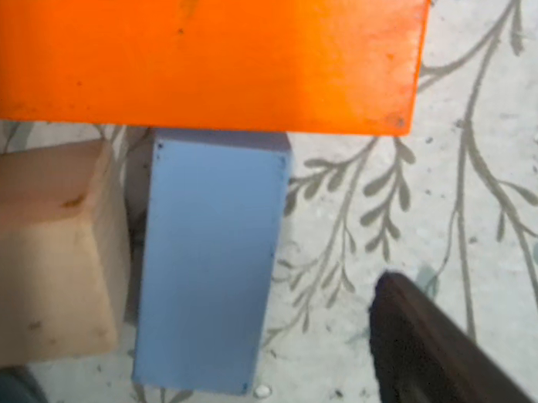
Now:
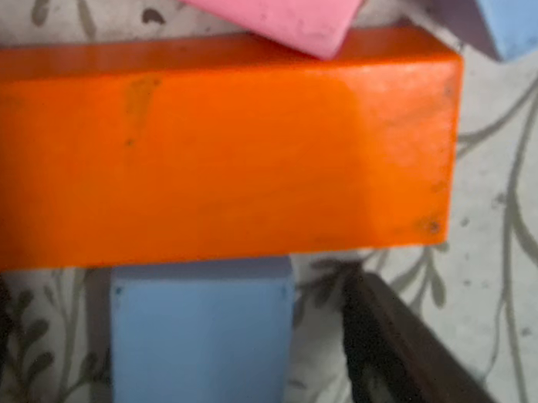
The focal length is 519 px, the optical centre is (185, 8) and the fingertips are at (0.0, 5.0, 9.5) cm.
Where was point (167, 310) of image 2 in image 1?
[194, 165]
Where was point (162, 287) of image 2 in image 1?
[193, 147]
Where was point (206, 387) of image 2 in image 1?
[217, 234]
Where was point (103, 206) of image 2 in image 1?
[156, 79]
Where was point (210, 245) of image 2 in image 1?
[231, 118]
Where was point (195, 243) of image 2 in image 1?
[220, 115]
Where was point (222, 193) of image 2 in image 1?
[244, 77]
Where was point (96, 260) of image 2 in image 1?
[145, 122]
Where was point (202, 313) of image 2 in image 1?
[220, 170]
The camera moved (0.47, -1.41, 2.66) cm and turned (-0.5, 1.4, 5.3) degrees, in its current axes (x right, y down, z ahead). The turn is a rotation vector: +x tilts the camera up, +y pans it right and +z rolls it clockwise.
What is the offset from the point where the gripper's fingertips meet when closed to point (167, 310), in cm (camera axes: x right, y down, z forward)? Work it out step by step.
In image 1: (194, 165)
Lens distortion: small
Without the rotation = (194, 165) rotated by (0.5, -1.4, -5.3) degrees = (196, 159)
Parallax in y = 159 - 310 = -151 px
Pixels from centre = 159 - 8 = 151 px
Depth = (focal length × move down - pixels from centre × move ahead) / parallax = (519 × (-1.41) - 151 × 2.66) / (-151) = (-731.79 - 401.66) / (-151) = -1133.45 / (-151) = 7.5 cm
Right of the camera ≈ -0.3 cm
Down from the camera ≈ 4.1 cm
From the fingertips = (right, down, depth) - fingertips = (-0.3, 4.1, 7.5) - (0.0, 5.0, 9.5) = (-0.3, -0.9, -2.0) cm
Would the fingertips close on that exact spot? maybe
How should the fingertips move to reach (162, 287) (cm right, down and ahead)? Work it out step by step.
In image 1: (193, 147)
Lens distortion: small
Without the rotation = (193, 147) rotated by (0.5, -1.4, -5.3) degrees = (193, 141)
Parallax in y = 141 - 287 = -146 px
Pixels from centre = 141 - 8 = 133 px
Depth = (focal length × move down - pixels from centre × move ahead) / parallax = (519 × (-1.41) - 133 × 2.66) / (-146) = (-731.79 - 353.78) / (-146) = -1085.57 / (-146) = 7.4 cm
Right of the camera ≈ -0.3 cm
Down from the camera ≈ 3.8 cm
From the fingertips = (right, down, depth) - fingertips = (-0.3, 3.8, 7.4) - (0.0, 5.0, 9.5) = (-0.3, -1.2, -2.1) cm
Would the fingertips close on that exact spot? no
